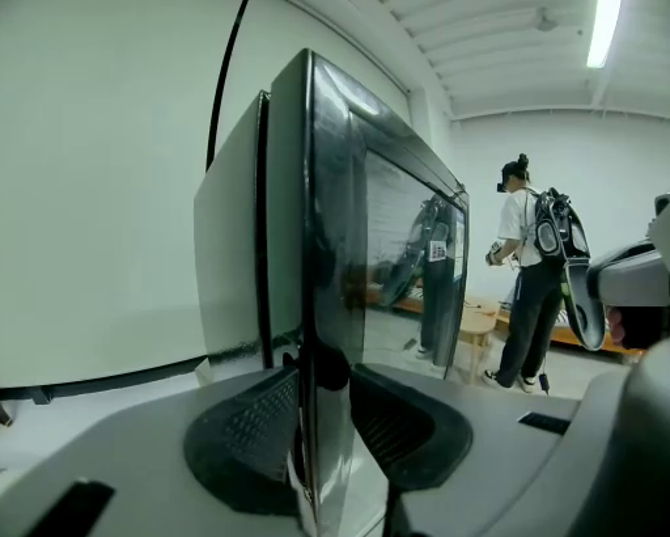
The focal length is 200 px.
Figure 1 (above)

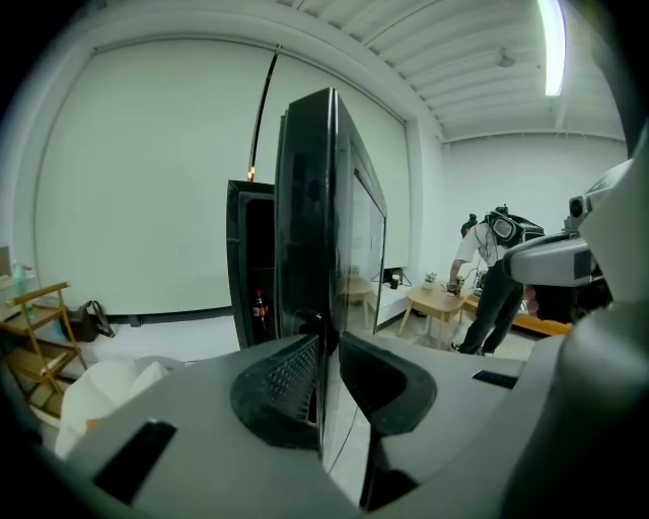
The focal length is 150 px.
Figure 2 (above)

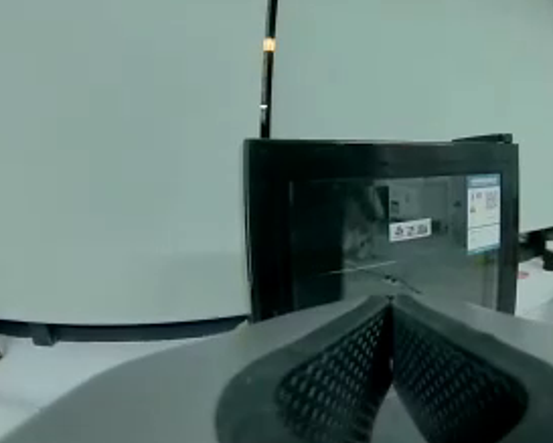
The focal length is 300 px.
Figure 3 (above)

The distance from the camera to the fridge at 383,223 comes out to 0.33 m.
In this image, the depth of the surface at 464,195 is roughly 0.34 m.
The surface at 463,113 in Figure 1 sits 1.98 m from the camera.
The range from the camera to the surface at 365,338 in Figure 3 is 0.10 m.
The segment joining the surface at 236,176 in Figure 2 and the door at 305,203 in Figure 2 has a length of 0.93 m.
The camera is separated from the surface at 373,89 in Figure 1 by 1.24 m.
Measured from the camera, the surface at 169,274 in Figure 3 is 1.03 m away.
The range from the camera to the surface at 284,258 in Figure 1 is 0.10 m.
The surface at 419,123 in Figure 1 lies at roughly 1.64 m from the camera.
